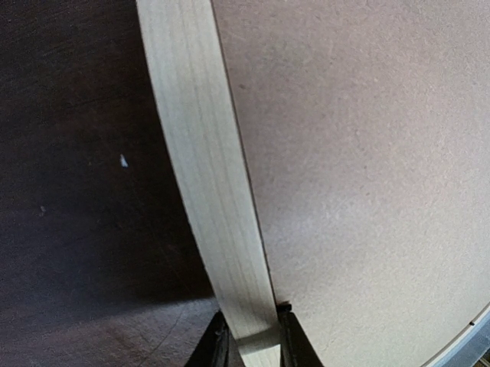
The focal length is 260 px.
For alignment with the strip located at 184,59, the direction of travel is left.
